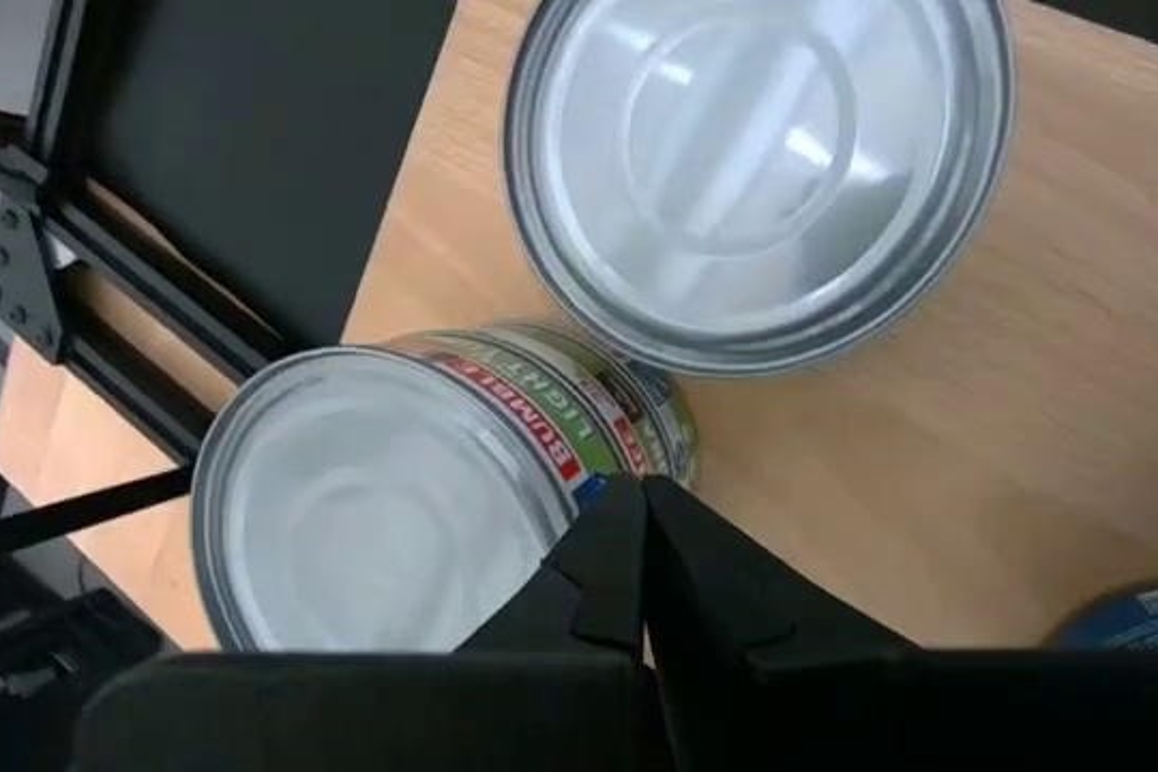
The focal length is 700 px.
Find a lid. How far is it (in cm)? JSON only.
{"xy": [378, 505], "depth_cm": 13.2}
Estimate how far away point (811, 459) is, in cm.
18.9
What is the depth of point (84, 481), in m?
0.372
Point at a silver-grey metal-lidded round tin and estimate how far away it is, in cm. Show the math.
Location: (760, 140)
Edge pixels: (509, 187), (993, 187)
Span in pixels = 993 - 509 = 484 px
True span ≈ 8.2 cm
Distance = focal length × true span / span in pixels = 700 × 8.2 / 484 = 11.9 cm
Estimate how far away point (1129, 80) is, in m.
0.150
